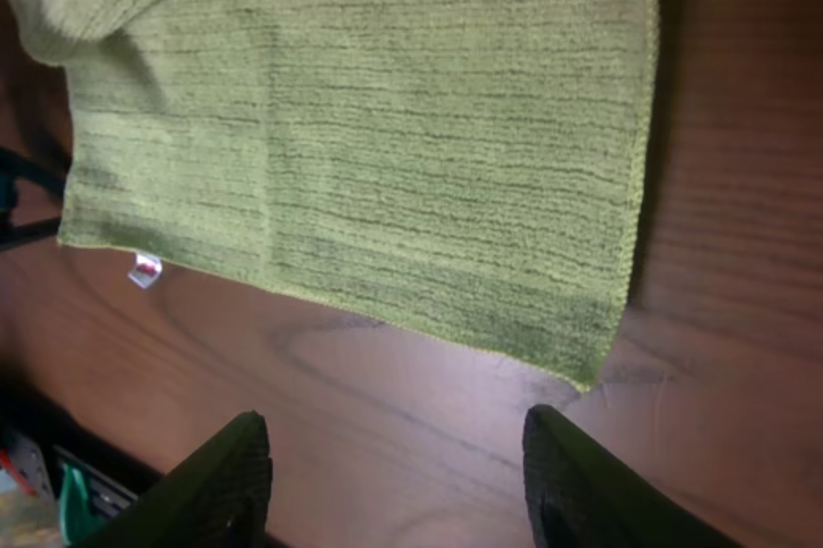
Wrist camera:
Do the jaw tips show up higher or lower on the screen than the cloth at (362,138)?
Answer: lower
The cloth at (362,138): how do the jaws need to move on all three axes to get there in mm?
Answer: 11 mm to the left / 29 mm up / 139 mm forward
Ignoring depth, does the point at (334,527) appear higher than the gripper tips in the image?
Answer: no
